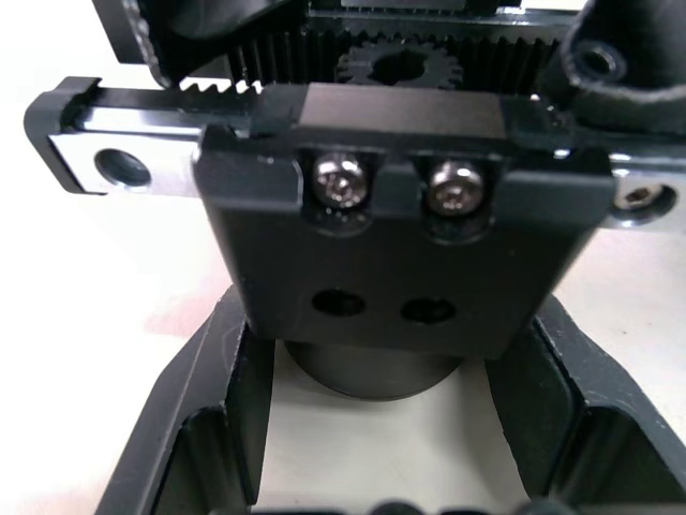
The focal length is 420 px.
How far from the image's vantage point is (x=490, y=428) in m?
0.086

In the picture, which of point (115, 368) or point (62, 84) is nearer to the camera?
point (62, 84)

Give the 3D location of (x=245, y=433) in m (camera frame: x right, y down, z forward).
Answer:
(-0.015, 0.027, 0.065)

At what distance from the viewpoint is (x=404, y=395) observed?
8.7 centimetres

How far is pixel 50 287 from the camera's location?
4.12 inches

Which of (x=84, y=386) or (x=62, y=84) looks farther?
(x=84, y=386)

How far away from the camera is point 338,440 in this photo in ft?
0.278

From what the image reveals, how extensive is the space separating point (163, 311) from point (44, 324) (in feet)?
0.092

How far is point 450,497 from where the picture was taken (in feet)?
0.257

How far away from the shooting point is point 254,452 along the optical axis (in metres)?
0.069

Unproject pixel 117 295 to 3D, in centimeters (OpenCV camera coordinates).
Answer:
(-5.5, 1.0, 10.3)

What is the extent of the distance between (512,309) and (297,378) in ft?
0.169

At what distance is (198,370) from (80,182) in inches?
1.28

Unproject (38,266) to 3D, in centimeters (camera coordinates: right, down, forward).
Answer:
(-7.8, 0.3, 10.8)

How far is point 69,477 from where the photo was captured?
0.262 ft

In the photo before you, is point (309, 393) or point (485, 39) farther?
point (309, 393)

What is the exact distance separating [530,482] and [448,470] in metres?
0.017

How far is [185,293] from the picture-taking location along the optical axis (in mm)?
103

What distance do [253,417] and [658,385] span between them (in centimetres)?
8.6

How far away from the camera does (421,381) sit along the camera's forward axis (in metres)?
0.084
